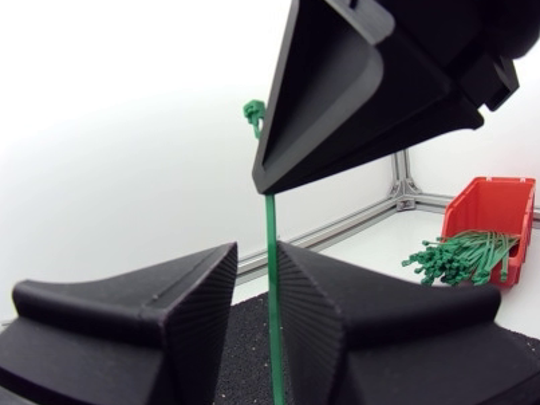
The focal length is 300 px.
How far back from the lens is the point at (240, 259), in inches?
24.5 in
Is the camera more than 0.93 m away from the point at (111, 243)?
no
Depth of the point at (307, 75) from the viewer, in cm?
8.4 cm
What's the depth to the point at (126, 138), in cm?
49.5 cm
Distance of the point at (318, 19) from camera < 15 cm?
yes
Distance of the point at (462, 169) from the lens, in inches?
26.0 in
